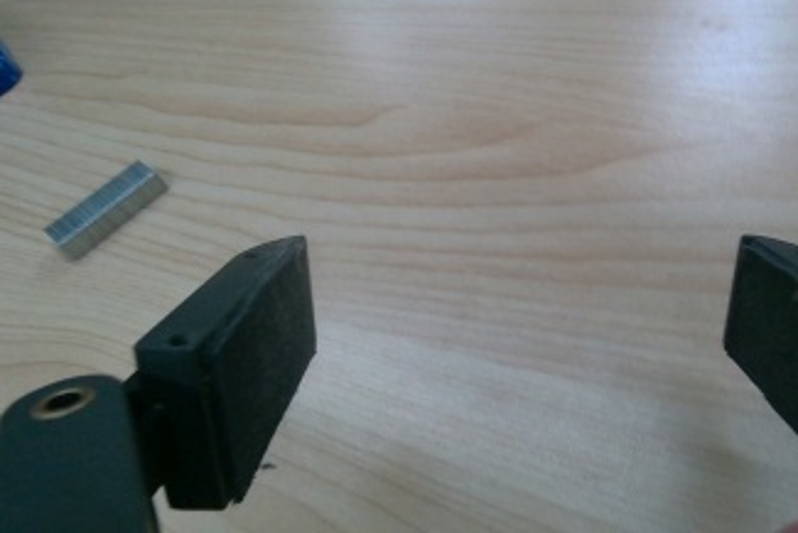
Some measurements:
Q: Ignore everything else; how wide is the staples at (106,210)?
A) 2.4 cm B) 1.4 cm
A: B)
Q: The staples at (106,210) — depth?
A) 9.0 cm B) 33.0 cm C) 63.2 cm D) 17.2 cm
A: D)
